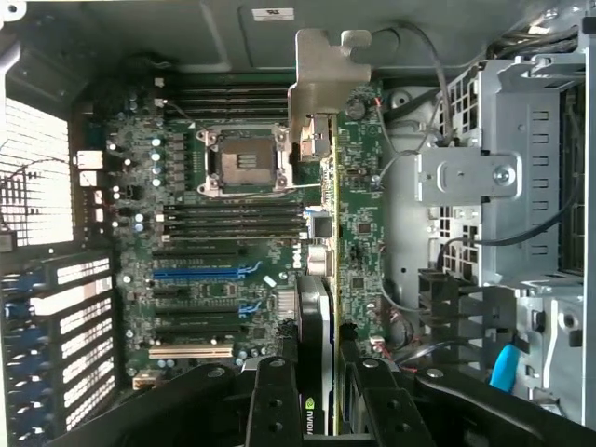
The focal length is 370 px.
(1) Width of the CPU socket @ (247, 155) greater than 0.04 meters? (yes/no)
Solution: Yes
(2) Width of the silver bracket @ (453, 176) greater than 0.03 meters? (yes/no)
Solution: Yes
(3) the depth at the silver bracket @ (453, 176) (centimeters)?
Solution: Approx. 30.9 centimeters
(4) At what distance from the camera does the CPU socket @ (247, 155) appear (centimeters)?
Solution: Approx. 38.2 centimeters
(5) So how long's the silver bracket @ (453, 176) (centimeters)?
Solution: Approx. 8.8 centimeters
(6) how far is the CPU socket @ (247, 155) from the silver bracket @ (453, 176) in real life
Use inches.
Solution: Approx. 7.9 inches
